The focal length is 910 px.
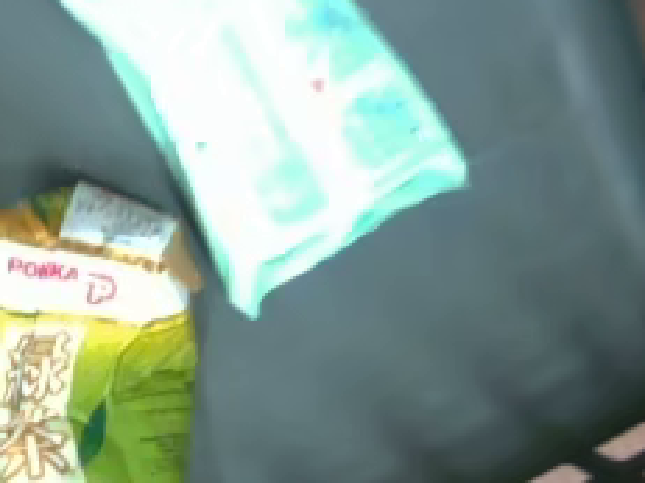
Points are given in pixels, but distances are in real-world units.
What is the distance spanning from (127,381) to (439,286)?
11.1 centimetres

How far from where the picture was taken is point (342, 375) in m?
0.297

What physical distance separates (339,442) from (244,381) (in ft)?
0.123

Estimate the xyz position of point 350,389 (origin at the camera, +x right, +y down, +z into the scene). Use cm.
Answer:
(0.8, 4.8, 29.8)

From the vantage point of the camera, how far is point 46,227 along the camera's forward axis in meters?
0.231

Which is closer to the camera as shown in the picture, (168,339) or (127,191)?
(168,339)

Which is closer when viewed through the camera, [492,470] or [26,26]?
[26,26]

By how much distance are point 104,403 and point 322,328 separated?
7.9 cm

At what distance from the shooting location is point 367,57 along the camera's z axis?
0.282 m

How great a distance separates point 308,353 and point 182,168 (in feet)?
0.241

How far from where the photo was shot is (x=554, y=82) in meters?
0.320

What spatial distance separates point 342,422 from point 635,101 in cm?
14.1

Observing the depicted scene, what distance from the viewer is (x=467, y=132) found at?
0.311 m

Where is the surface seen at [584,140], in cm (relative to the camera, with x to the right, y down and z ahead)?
(8.5, -3.3, 32.3)

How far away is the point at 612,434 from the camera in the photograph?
306 millimetres

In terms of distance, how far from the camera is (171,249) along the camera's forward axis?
0.244 metres

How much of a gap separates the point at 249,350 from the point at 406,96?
91 millimetres

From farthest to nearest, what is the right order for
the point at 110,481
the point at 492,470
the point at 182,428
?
the point at 492,470
the point at 182,428
the point at 110,481

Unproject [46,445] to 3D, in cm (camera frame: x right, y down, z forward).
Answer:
(-7.5, 5.5, 23.5)

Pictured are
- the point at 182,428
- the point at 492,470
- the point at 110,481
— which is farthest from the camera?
the point at 492,470

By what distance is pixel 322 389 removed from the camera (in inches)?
11.62

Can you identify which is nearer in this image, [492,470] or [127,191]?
[127,191]

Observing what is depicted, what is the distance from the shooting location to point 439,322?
1.008 ft
